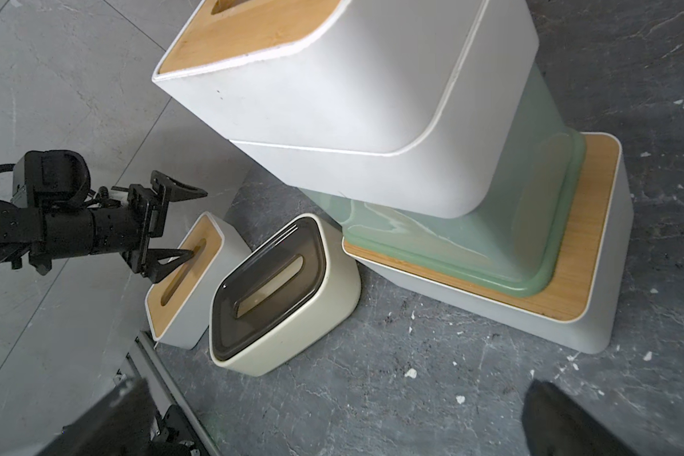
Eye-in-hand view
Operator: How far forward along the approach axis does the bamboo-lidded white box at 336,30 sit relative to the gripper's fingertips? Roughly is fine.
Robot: Approximately 7 cm.
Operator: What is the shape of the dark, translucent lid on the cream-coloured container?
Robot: A rounded rectangle
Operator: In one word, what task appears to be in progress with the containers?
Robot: Stacking
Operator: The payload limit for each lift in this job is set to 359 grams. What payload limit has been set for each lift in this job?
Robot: The payload limit for each lift is 359 grams.
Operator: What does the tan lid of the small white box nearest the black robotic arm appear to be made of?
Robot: Wood or bamboo
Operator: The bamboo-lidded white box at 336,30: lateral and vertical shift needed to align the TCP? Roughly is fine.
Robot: Left: 0 cm, up: 7 cm.
